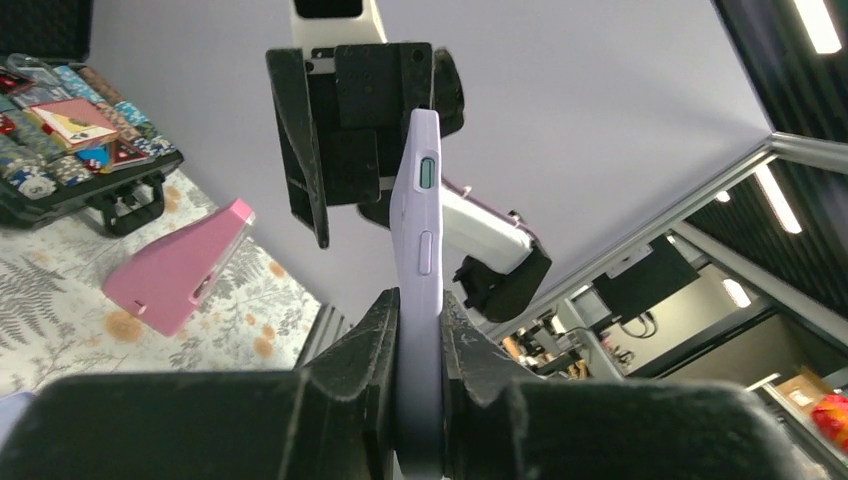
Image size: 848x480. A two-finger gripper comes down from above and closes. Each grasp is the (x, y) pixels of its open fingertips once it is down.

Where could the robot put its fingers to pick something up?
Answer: [[214, 203], [246, 249]]

